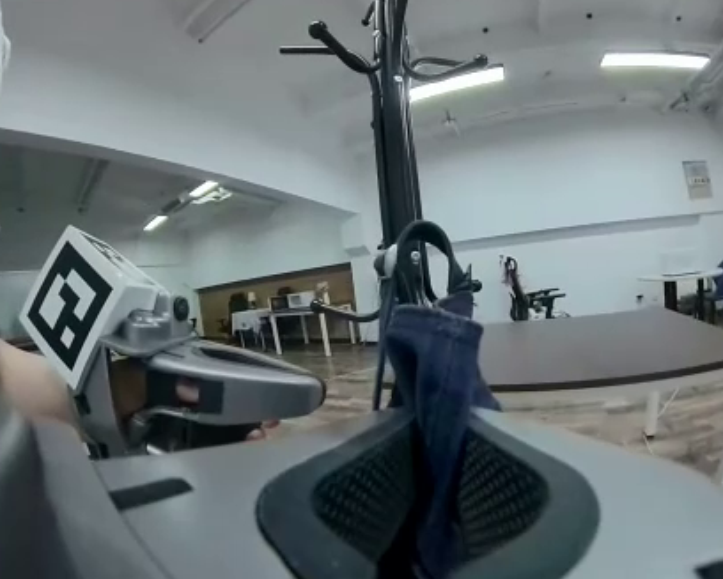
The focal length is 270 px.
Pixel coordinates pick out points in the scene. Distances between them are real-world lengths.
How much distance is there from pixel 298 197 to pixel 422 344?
3519mm

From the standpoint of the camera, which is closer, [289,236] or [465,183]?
[465,183]

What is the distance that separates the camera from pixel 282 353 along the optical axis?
193.39 inches

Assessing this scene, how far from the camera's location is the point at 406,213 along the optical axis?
312 mm

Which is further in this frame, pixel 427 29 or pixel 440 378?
pixel 427 29

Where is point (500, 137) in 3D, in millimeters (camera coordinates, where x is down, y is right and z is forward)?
(-2189, 1870, 3076)

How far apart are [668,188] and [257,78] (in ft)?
17.575

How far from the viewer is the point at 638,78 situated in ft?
5.150

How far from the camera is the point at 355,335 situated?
5008 millimetres

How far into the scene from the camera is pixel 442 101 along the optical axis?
115.23 inches

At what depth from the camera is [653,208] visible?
6.811 ft

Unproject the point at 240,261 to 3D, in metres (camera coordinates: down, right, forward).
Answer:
(-0.602, -2.701, 5.918)

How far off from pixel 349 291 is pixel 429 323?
182.82 inches

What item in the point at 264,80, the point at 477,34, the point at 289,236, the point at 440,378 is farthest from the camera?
the point at 289,236

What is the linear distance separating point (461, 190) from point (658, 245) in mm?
2953

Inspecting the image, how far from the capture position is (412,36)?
2.039 metres

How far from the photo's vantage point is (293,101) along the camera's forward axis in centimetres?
303.9

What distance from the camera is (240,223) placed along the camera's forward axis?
19.091ft

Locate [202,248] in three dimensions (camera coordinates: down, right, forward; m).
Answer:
(-0.928, -3.845, 6.254)

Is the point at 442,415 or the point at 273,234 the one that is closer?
the point at 442,415

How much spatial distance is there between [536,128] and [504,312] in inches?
107.02

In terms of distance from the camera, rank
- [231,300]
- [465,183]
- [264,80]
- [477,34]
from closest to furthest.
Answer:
[477,34]
[264,80]
[465,183]
[231,300]

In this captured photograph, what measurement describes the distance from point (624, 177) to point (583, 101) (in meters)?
1.183
